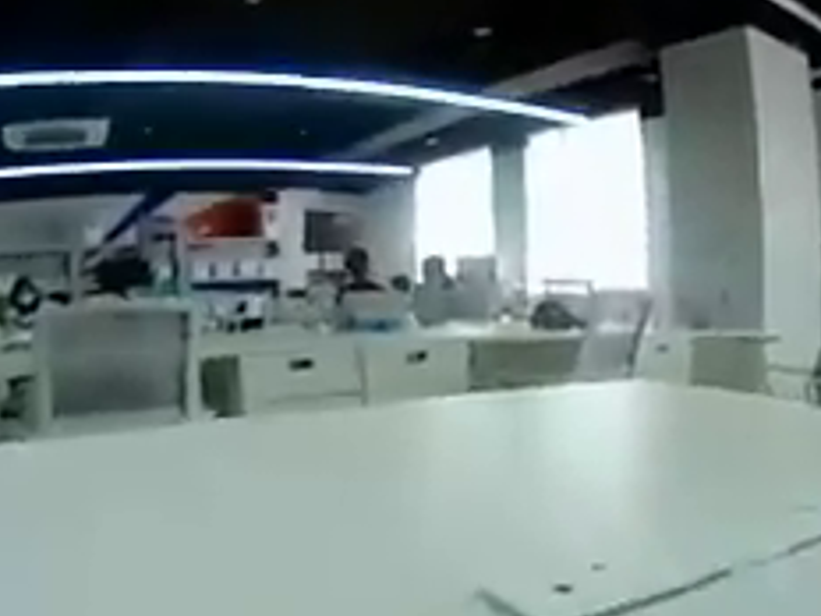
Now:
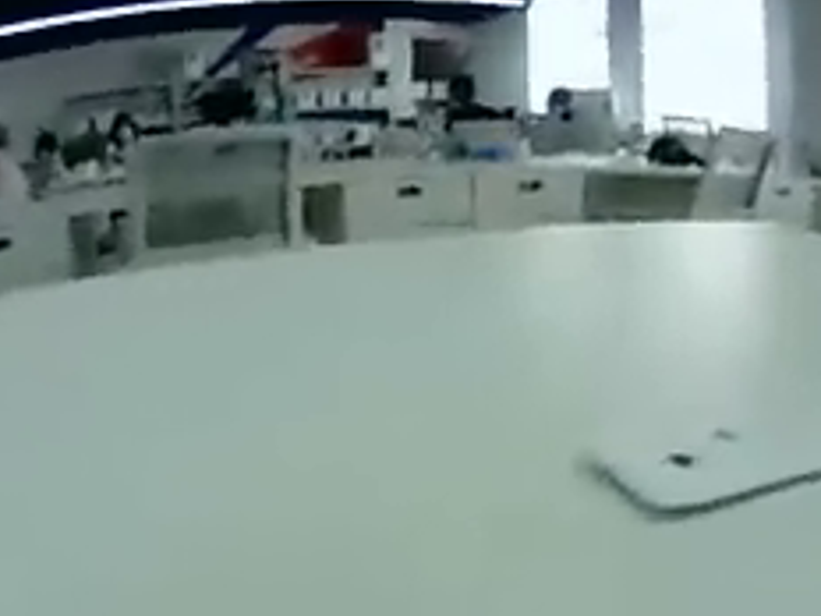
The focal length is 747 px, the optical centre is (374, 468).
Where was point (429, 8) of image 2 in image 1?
[322, 178]
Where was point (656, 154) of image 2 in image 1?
[538, 318]
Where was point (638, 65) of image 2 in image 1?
[522, 228]
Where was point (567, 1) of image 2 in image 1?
[454, 169]
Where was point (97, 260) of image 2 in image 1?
[1, 425]
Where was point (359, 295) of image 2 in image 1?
[270, 464]
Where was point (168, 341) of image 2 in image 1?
[98, 503]
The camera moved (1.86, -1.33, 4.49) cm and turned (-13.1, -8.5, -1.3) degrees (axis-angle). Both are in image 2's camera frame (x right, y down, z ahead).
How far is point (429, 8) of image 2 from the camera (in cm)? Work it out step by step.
Same point in image 1: (322, 178)
Lens distortion: too large to triangulate
Depth ~ 581.1 cm
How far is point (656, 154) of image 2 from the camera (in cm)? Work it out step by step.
Same point in image 1: (538, 318)
Lens distortion: too large to triangulate
Depth ~ 258.6 cm
